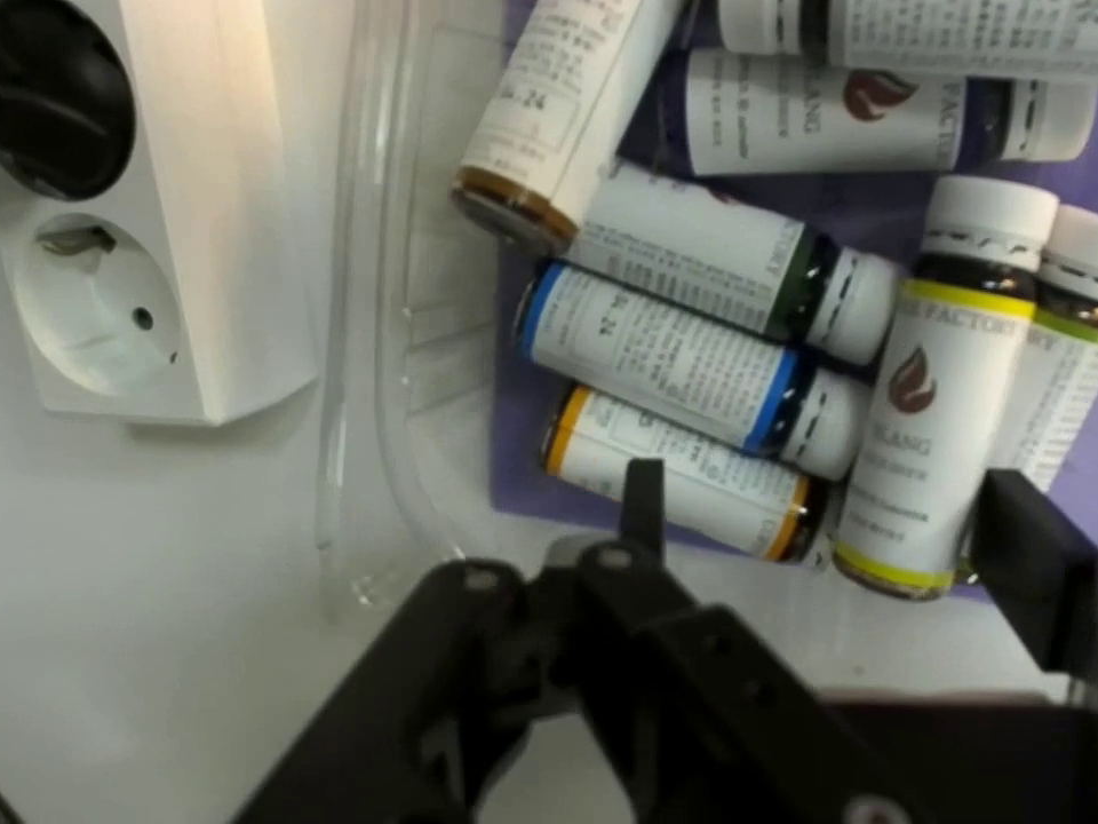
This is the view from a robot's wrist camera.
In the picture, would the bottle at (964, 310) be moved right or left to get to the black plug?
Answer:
left
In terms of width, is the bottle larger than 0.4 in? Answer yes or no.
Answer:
yes
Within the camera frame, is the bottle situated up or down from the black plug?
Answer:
down
